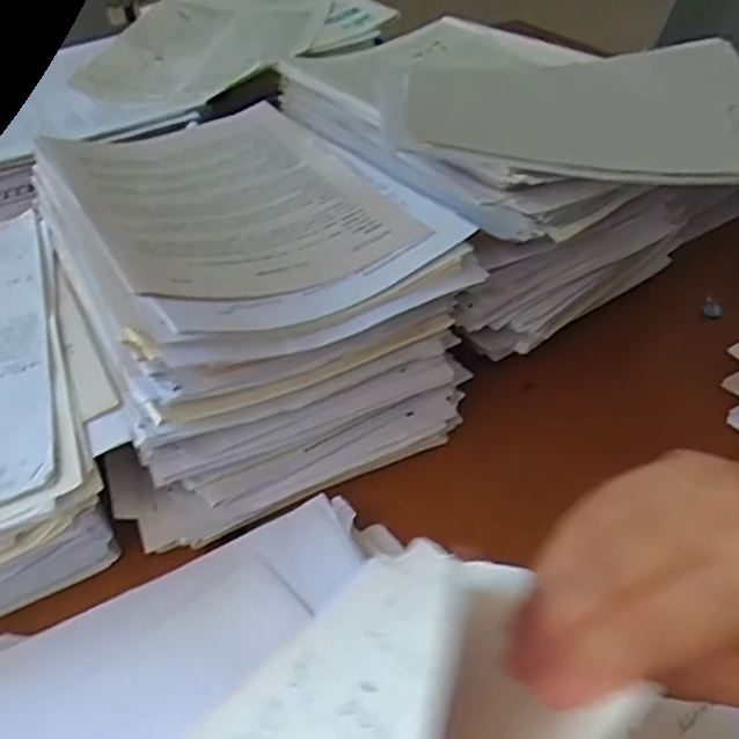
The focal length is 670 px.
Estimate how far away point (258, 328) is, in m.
0.436
